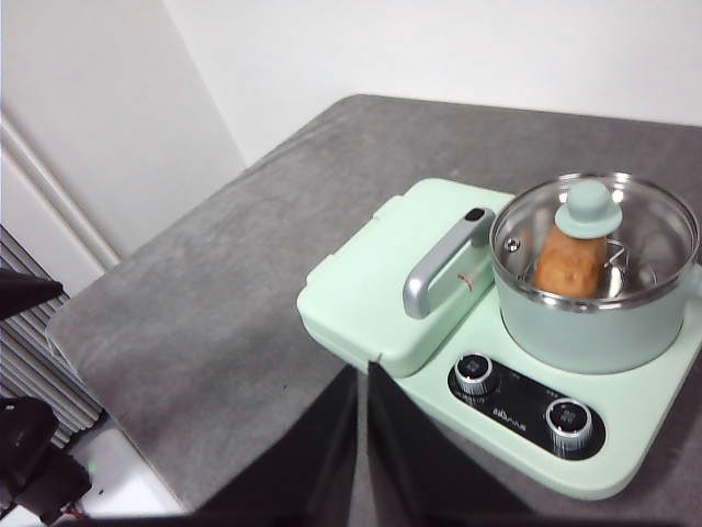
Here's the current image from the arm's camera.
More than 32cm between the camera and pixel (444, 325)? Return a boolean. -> true
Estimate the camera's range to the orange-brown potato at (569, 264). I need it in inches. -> The orange-brown potato at (569, 264) sits about 15.9in away.
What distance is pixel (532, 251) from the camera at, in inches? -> It's 17.8in away.
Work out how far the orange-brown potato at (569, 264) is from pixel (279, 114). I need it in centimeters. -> It comes to 114.5cm.
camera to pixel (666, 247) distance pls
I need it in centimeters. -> The depth is 40.5cm.
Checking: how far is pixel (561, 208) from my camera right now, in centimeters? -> 40.9cm.
